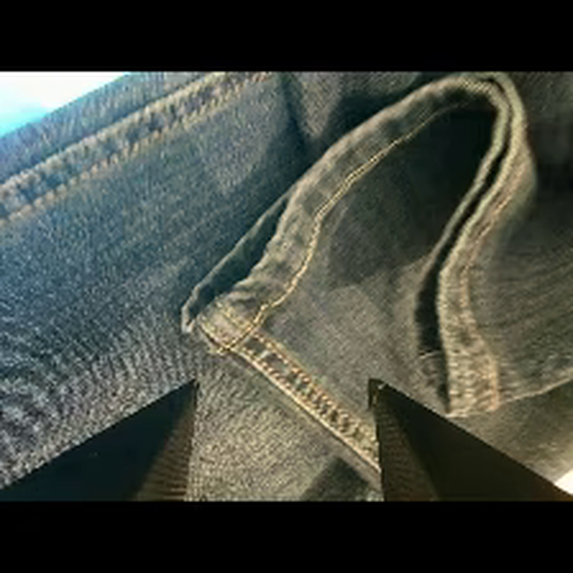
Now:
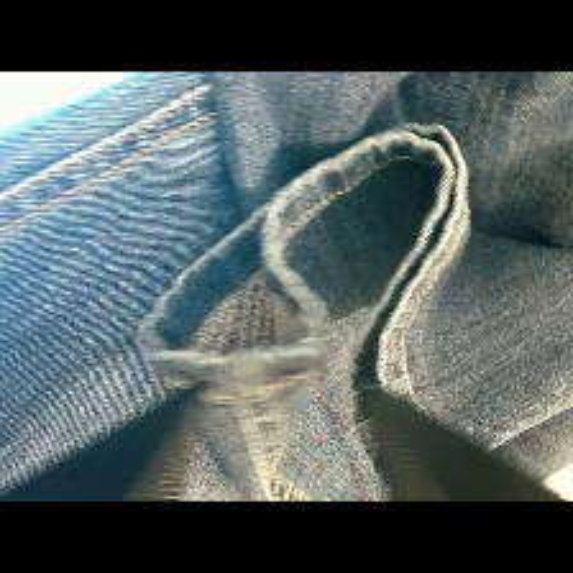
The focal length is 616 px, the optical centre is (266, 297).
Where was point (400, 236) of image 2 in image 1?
[460, 184]
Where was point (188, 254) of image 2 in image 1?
[261, 196]
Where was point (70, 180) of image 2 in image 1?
[156, 124]
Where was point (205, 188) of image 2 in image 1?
[275, 136]
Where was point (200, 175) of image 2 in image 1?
[270, 123]
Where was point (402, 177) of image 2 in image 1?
[461, 125]
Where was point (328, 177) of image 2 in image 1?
[388, 126]
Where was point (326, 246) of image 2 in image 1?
[388, 194]
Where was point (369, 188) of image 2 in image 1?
[428, 136]
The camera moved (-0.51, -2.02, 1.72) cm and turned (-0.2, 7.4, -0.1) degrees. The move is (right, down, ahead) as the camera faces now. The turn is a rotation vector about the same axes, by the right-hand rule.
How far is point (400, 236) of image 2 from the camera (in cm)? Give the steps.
Match in image 1: (460, 184)
Lens distortion: small
Corrected for the turn = (460, 184) rotated by (0.2, -7.4, 0.1) degrees = (376, 186)
Parallax in y = 186 - 236 = -50 px
Pixels from centre = 186 - 297 = -111 px
Depth = (focal length * move down - pixels from centre * move ahead) / parallax = (616 * (-2.02) - (-111) * 1.72) / (-50) = (-1244.32 - (-190.92)) / (-50) = -1053.4 / (-50) = 21.1 cm
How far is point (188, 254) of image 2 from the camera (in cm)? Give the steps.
Match in image 1: (261, 196)
Lens distortion: small
Corrected for the turn = (261, 196) rotated by (0.2, -7.4, 0.1) degrees = (181, 193)
Parallax in y = 193 - 254 = -61 px
Pixels from centre = 193 - 297 = -104 px
Depth = (focal length * move down - pixels from centre * move ahead) / parallax = (616 * (-2.02) - (-104) * 1.72) / (-61) = (-1244.32 - (-178.88)) / (-61) = -1065.44 / (-61) = 17.5 cm
